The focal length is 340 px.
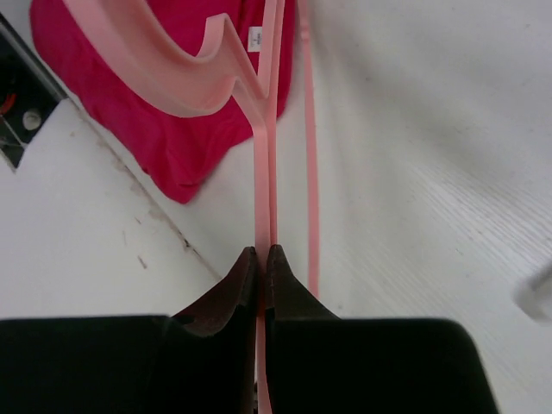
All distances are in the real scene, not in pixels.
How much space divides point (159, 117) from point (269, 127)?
234 mm

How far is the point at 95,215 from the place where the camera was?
1.301 ft

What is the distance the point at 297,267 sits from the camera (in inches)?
12.42

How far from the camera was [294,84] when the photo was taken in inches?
12.96

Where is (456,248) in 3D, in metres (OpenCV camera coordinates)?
(0.146, 0.032, 0.276)

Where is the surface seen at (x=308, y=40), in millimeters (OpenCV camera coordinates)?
(30, -163, 327)

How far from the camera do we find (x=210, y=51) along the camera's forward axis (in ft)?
0.328

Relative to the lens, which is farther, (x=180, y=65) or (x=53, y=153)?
(x=53, y=153)

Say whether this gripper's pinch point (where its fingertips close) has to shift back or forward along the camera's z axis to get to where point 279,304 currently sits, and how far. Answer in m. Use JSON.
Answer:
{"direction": "back", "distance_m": 0.066}

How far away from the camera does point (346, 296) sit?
0.301 meters

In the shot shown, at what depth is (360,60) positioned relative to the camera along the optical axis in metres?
0.311

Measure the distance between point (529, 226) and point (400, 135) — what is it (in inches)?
4.79

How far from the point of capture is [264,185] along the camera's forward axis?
0.149 metres

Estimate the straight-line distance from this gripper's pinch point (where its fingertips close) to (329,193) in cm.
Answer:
17.4

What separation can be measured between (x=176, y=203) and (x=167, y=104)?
0.293m

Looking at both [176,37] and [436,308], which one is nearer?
[436,308]

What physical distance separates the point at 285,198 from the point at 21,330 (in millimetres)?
293

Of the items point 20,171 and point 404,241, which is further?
point 20,171

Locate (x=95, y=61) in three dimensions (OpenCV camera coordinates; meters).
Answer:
(-0.207, -0.168, 0.382)

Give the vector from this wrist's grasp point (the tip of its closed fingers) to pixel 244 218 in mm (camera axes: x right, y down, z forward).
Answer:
(-27, -10, 187)

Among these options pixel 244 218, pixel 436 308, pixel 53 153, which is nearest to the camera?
pixel 436 308

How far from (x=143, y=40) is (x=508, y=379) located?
32.4 cm

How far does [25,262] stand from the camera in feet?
1.402

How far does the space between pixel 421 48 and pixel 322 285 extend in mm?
226

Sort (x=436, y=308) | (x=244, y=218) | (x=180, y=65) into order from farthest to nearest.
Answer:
1. (x=244, y=218)
2. (x=436, y=308)
3. (x=180, y=65)

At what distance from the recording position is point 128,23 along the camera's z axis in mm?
66

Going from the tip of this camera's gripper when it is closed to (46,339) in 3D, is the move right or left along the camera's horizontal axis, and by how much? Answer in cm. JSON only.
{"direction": "left", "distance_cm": 1.7}
